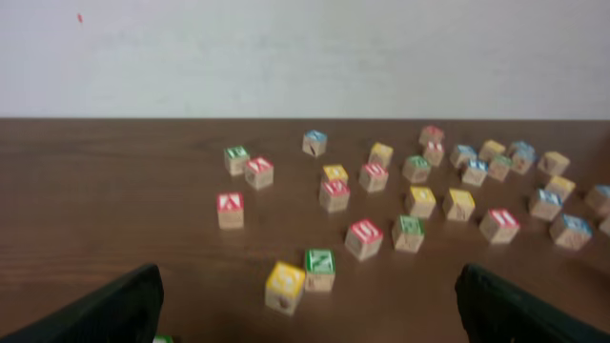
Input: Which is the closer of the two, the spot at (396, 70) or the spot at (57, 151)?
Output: spot at (57, 151)
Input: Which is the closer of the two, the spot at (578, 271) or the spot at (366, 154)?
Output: spot at (578, 271)
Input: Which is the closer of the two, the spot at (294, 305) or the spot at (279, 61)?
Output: spot at (294, 305)
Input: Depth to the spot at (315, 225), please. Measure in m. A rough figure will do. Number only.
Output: 0.40
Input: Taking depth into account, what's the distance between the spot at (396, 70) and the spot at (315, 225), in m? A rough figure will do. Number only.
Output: 0.39
